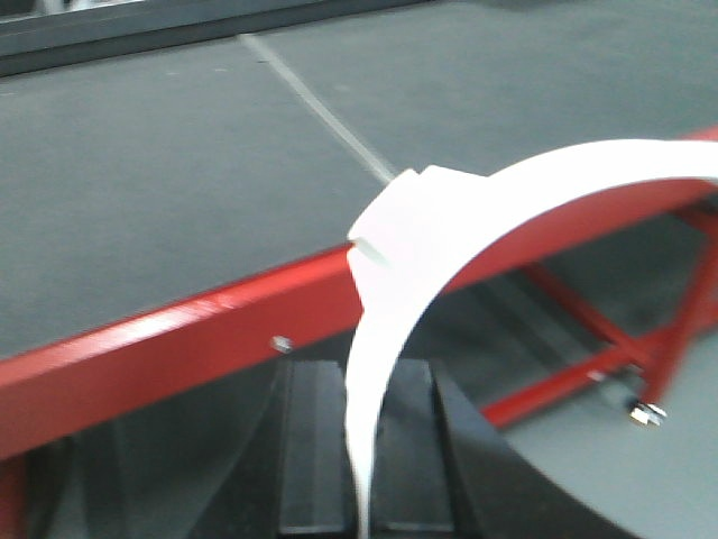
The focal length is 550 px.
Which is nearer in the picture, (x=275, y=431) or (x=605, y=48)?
(x=275, y=431)

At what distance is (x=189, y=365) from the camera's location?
0.612 metres

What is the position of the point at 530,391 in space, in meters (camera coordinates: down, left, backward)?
(0.352, -0.435, -1.401)

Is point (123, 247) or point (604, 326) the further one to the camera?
point (604, 326)

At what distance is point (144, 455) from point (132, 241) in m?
0.858

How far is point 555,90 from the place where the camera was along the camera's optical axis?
3.314 feet

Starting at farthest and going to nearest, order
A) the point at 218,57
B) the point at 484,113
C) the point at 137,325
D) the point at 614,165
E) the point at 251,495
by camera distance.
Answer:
the point at 218,57 > the point at 484,113 > the point at 137,325 > the point at 614,165 > the point at 251,495

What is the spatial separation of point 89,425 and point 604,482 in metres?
1.114

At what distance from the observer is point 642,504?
3.895 ft

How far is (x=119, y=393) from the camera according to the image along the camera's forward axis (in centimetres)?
59.2

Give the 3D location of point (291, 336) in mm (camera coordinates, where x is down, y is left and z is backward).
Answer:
(100, 78, -655)

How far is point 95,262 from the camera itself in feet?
2.200

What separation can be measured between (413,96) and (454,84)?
9.5 centimetres

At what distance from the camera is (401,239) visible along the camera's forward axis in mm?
117

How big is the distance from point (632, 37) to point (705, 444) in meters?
0.938

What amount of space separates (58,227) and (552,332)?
132.0 cm

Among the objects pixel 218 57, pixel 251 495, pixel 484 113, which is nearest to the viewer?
pixel 251 495

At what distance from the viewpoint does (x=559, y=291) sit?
1671 millimetres

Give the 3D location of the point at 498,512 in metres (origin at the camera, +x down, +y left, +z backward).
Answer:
(0.032, -0.017, -0.068)

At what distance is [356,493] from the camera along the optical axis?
8.4cm

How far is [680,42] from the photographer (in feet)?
3.872

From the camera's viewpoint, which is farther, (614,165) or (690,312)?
(690,312)

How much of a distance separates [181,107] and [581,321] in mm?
1224
